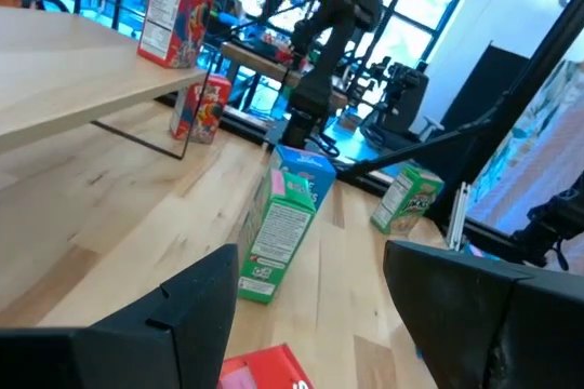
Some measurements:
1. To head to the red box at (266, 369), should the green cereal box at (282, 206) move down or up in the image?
down
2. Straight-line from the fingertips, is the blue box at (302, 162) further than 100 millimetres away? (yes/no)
Yes
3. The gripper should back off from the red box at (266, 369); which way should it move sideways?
right
